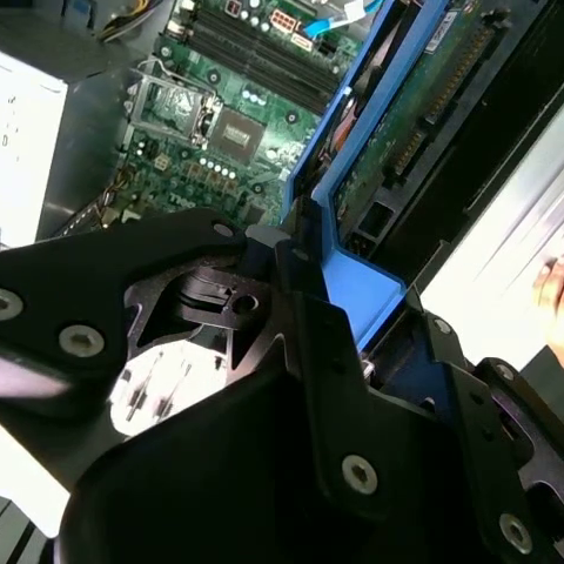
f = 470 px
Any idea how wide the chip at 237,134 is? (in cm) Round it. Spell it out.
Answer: Four centimetres.
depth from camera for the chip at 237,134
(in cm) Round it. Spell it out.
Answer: Forty-two centimetres.
